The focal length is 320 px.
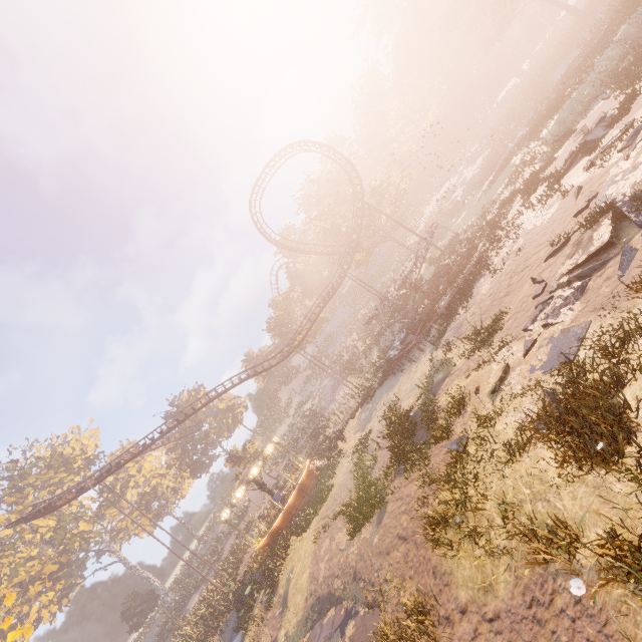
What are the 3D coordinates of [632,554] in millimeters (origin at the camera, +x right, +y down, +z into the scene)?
(3781, 2831, 3896)

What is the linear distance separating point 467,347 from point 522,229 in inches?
315

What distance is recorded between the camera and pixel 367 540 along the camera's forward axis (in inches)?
460

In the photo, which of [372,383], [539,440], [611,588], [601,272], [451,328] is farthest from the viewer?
[372,383]

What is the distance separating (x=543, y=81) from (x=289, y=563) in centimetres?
6562

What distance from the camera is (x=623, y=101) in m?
16.1

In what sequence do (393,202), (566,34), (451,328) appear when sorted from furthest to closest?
(566,34)
(393,202)
(451,328)

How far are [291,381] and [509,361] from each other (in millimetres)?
69280

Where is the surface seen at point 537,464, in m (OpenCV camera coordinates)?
(4.20, 2.80, 6.24)

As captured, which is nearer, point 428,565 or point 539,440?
point 539,440

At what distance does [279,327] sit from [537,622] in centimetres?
5205

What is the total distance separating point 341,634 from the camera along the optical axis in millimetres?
10500

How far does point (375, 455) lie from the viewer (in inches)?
647

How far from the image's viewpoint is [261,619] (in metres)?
17.8

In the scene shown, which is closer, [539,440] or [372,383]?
[539,440]

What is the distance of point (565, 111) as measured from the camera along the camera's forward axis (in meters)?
23.9

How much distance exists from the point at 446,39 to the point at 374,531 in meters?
77.7

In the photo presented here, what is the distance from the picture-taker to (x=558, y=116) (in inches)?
958

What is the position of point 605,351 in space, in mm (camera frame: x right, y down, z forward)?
(6184, 665, 6980)

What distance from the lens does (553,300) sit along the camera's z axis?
34.0 feet

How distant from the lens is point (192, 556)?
58.0 meters

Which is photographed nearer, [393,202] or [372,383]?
[372,383]

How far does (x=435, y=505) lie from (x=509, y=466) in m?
2.66
